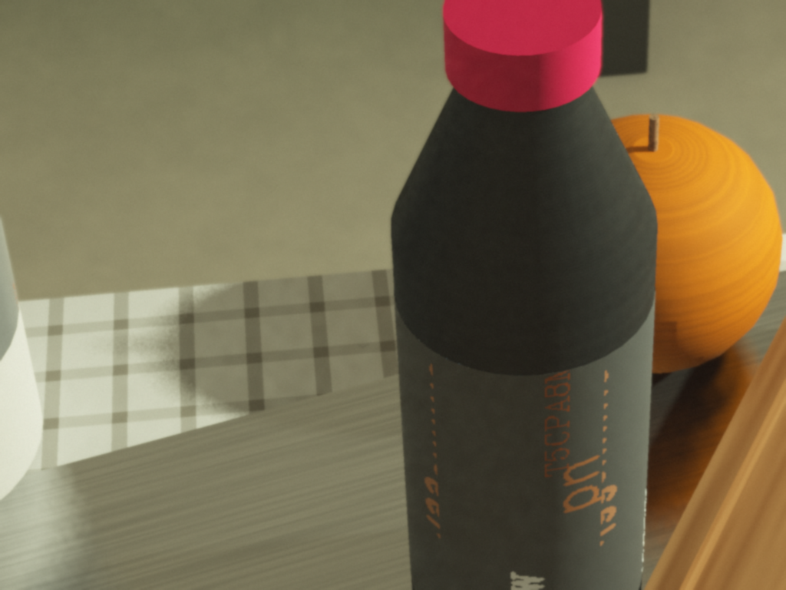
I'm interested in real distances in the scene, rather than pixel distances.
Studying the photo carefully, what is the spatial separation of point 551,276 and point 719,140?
6.01 inches

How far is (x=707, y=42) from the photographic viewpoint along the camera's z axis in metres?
2.160

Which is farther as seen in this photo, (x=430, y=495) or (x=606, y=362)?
(x=430, y=495)

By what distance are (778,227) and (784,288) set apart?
4.7 cm

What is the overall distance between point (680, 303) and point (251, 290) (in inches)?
5.23

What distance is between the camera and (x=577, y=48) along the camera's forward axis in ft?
1.355

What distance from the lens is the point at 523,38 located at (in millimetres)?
414

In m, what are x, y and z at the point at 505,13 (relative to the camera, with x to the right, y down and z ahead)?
(0.021, -0.053, 0.420)

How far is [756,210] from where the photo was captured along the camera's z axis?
56.2 centimetres

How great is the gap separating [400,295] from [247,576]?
0.391ft

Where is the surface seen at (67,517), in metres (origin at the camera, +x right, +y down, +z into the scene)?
(-0.082, 0.056, 0.565)

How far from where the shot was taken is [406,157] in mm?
2049

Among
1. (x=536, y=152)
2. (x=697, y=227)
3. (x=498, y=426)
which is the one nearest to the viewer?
(x=536, y=152)

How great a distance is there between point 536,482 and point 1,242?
0.509 ft

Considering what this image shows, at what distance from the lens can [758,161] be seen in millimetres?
2022

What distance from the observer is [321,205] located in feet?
6.576

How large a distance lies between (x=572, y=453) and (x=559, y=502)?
14 mm

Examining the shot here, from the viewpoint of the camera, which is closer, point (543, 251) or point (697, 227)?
point (543, 251)

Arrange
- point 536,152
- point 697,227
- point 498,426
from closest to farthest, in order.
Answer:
point 536,152 → point 498,426 → point 697,227

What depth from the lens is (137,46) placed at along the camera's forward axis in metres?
2.198

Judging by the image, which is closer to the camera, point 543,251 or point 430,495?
point 543,251

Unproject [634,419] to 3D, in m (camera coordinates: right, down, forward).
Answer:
(0.051, 0.026, 0.473)

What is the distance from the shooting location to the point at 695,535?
53.2cm
